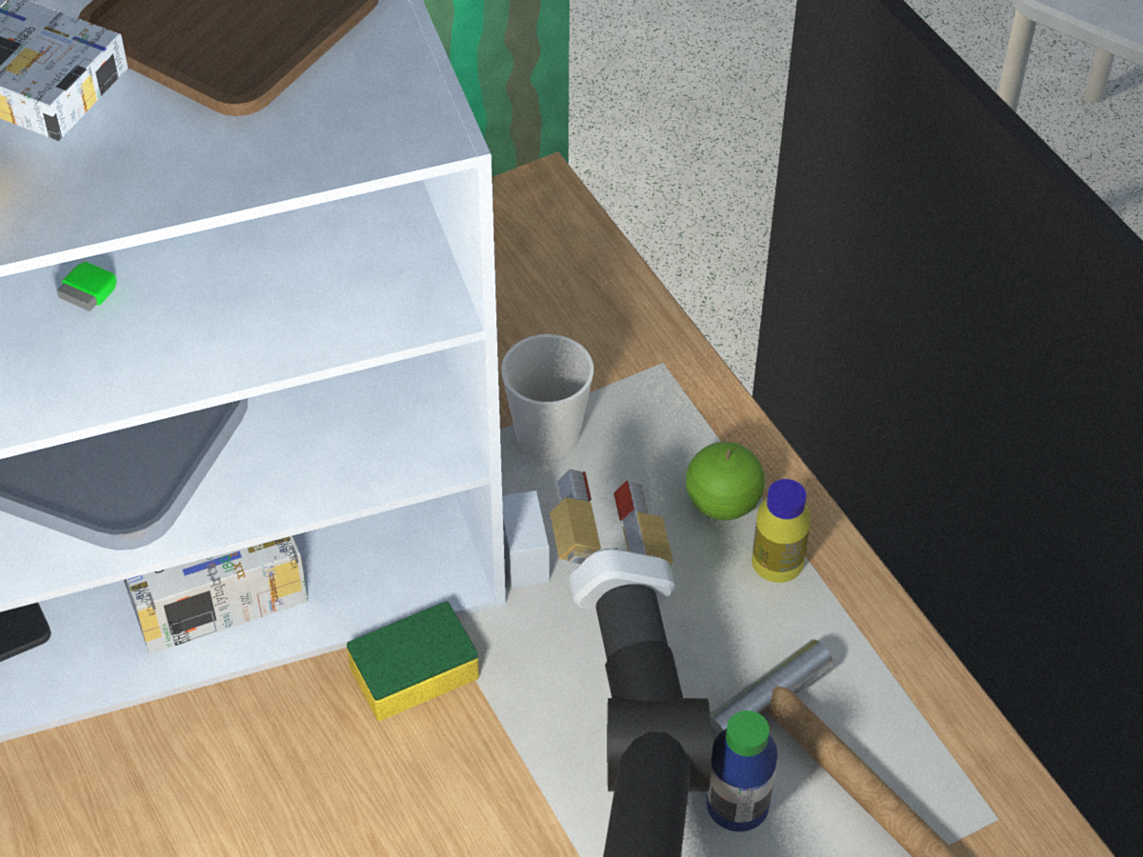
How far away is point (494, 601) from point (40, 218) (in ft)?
1.83

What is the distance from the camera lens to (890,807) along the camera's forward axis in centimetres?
157.5

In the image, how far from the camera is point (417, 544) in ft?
5.71

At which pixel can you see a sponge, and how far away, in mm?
(412, 660), 1639 mm

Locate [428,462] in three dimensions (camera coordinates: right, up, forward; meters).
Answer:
(-0.106, -0.025, 1.588)

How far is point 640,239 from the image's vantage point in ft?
9.73

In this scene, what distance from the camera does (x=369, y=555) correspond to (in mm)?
1734

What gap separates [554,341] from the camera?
1779mm

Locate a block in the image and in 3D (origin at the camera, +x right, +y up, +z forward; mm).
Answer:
(525,540), at (-37, -88, 1694)

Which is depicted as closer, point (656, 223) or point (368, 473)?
point (368, 473)

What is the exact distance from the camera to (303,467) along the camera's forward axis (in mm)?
1584

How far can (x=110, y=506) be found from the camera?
1557 millimetres

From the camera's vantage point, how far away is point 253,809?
1600 mm

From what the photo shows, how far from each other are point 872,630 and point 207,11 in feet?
2.33

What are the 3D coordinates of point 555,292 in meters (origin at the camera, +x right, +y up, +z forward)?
(-0.014, 0.122, 1.926)

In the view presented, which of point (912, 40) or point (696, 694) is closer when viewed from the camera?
point (696, 694)

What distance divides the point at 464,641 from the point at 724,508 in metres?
0.24

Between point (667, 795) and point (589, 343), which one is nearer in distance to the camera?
point (667, 795)

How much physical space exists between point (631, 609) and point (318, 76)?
463mm
